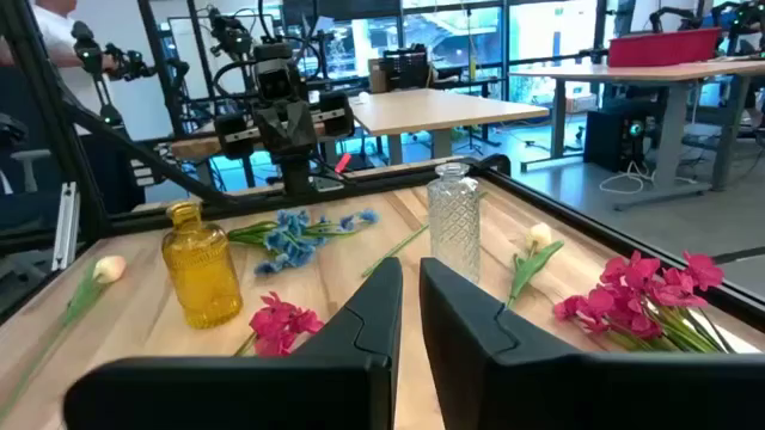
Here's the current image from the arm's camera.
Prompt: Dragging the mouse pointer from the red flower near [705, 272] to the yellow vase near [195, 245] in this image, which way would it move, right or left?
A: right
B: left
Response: B: left

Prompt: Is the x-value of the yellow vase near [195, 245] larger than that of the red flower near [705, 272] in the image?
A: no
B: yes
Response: A: no

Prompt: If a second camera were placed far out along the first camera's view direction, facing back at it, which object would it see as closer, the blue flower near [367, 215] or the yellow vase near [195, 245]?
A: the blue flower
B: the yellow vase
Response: A: the blue flower

